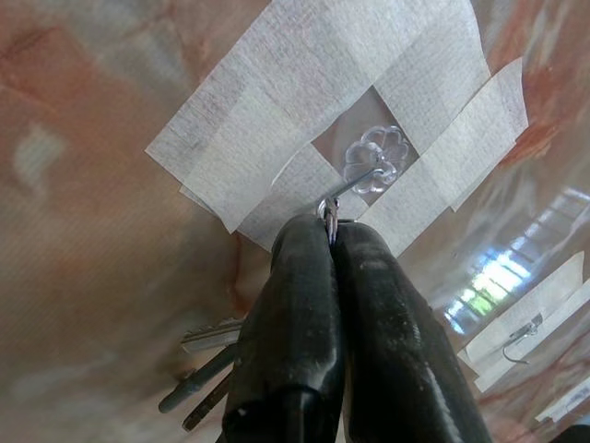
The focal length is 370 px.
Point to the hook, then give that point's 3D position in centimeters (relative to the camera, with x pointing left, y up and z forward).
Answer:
(355, 185), at (-2.0, 1.0, 12.1)

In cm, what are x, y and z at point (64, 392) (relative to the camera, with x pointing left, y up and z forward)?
(7.3, -5.6, 11.9)

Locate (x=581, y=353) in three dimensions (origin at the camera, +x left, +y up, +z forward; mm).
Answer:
(-256, -121, 331)

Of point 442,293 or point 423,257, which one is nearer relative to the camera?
point 423,257

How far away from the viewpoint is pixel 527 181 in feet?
0.512

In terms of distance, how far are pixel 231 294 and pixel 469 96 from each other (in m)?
0.101

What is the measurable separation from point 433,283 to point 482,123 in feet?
0.241

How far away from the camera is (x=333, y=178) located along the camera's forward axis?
0.116 m

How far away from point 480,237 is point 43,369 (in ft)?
0.556

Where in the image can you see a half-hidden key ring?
(329, 209)

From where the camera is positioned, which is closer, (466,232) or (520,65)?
(520,65)

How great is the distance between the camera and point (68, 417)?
12.5cm

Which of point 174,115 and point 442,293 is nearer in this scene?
point 174,115

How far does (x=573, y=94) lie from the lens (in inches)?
5.47

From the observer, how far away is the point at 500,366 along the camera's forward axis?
26.0cm

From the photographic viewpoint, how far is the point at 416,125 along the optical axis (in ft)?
0.385

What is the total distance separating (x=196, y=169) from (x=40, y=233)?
4.1cm

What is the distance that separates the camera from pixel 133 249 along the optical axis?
4.02 inches

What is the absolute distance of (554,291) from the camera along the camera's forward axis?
225mm
